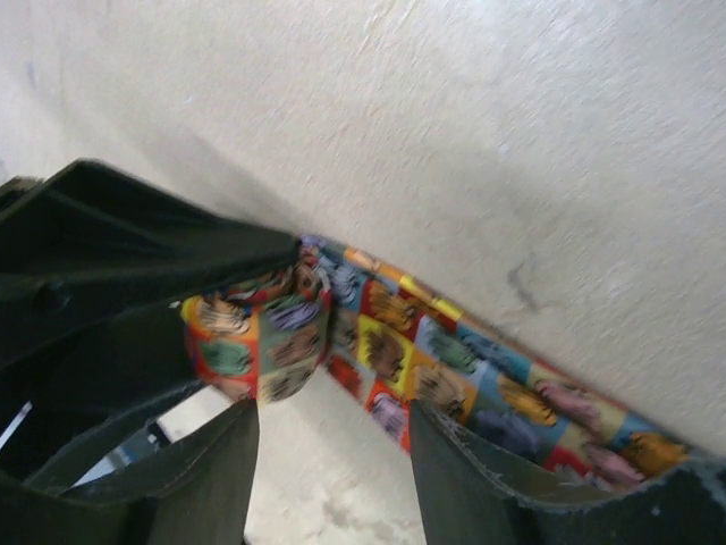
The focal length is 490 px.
the depth at the spot at pixel (303, 332)? I need it in cm. Answer: About 16.2 cm
Next, the distance between the spot at pixel (677, 159) and the spot at pixel (403, 105). I need it in cm. Answer: About 6.7 cm
Looking at this photo, is the spot at pixel (94, 355) farther from the camera than the spot at pixel (403, 105)? Return a boolean. Answer: True
What's the depth of the spot at pixel (576, 416) in this frame? I need it in cm. Answer: About 12.6 cm
How far is the spot at pixel (677, 159) from me, looking through this camera? I need it in cm. Answer: About 9.9 cm
Quick one: the spot at pixel (555, 158) nearer the lens than the spot at pixel (42, 94)? Return a boolean. Answer: True
